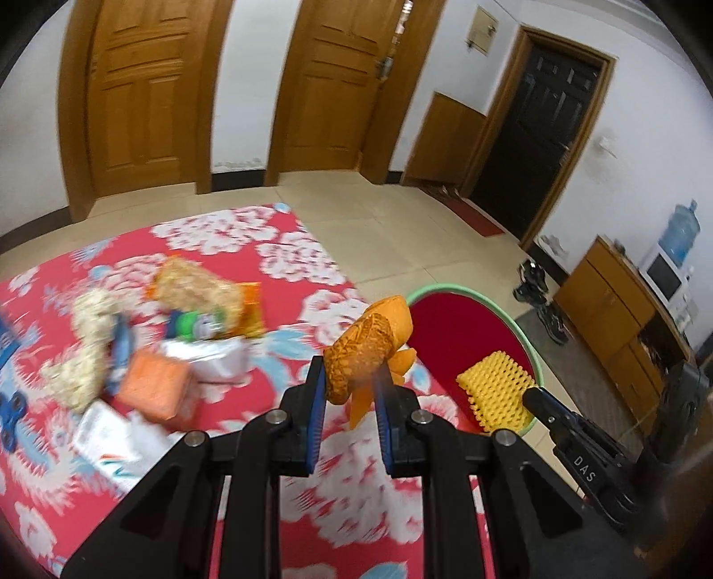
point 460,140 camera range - 2.1 meters.
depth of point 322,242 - 1.3 meters.
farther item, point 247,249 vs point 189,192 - Point 189,192.
